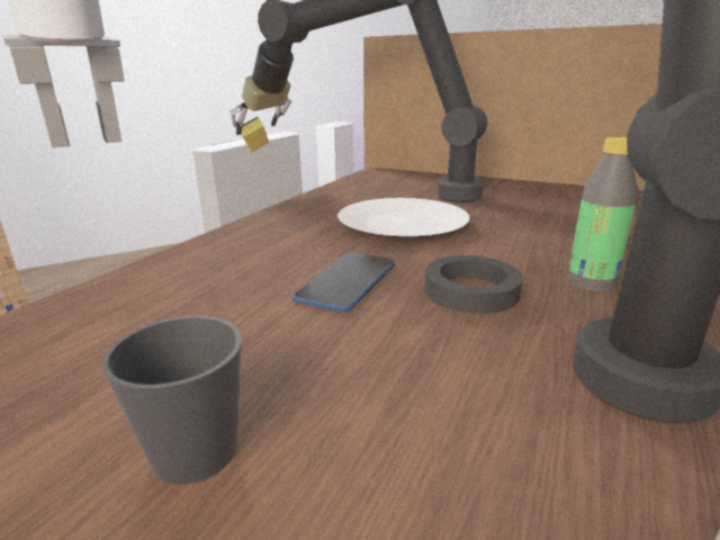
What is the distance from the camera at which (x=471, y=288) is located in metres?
0.490

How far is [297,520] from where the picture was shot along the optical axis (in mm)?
265

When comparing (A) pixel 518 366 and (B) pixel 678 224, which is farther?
(A) pixel 518 366

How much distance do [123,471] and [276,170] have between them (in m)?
1.743

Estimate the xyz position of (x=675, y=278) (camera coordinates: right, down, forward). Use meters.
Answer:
(0.215, 0.006, 0.313)

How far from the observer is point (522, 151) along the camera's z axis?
41.84 inches

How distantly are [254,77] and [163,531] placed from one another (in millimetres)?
902

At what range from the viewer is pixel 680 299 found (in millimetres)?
317

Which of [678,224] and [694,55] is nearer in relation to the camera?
[694,55]

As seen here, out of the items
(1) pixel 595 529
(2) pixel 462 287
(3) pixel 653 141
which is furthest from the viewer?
(2) pixel 462 287

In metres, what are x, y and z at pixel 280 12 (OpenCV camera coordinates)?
(-0.143, -0.463, 0.830)

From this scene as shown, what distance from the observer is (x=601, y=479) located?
0.289 meters

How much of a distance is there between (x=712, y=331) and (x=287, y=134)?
1803 mm

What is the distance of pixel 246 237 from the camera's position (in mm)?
720

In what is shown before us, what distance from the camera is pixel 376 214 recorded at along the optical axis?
816mm

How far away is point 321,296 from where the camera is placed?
1.677ft

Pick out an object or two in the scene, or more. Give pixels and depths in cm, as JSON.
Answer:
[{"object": "phone", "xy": [344, 282], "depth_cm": 54.3}, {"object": "sponge", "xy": [254, 134], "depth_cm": 111.7}, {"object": "plate", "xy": [403, 217], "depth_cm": 79.9}]

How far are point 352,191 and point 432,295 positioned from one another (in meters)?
0.526
